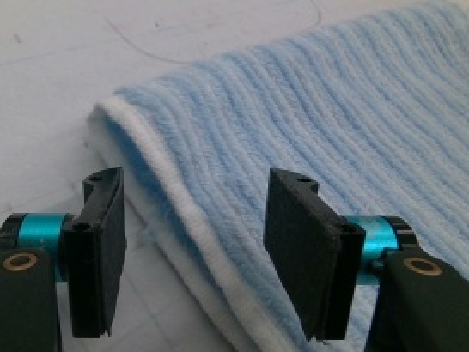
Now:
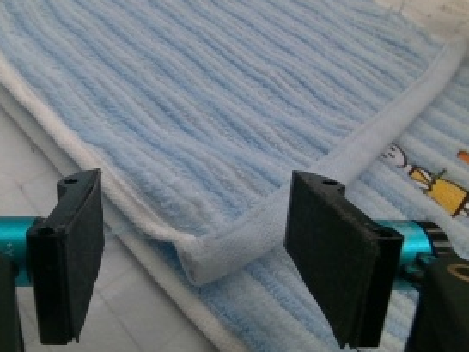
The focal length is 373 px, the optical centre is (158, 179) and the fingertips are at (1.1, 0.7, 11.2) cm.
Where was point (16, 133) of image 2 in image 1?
[70, 124]
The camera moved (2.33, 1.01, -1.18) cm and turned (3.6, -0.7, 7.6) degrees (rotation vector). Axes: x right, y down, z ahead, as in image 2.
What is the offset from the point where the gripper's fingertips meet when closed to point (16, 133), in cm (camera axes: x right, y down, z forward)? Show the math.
Same point in image 1: (70, 124)
Lens distortion: small
Without the rotation = (70, 124) rotated by (-3.6, 0.7, -7.6) degrees = (70, 159)
Disparity in x = 70 − 16 = 54 px
Pixels from centre = 70 − 158 = -88 px
Depth = (focal length × move right − pixels from centre × move ahead) / disparity = (373 × 2.33 − (-88) × (-1.18)) / 54 = (869.09 − 103.84) / 54 = 765.25 / 54 = 14.2 cm
Right of the camera = (x − centre x) × depth / focal length = (16 − 158) × 14.2 / 373 = -5.4 cm
Down from the camera = (y − centre y) × depth / focal length = (133 − 179) × 14.2 / 373 = -1.8 cm
Offset = (right, down, depth) − fingertips = (-5.4, -1.8, 14.2) − (1.1, 0.7, 11.2) = (-6.5, -2.5, 3.0) cm
Between the fingers? no
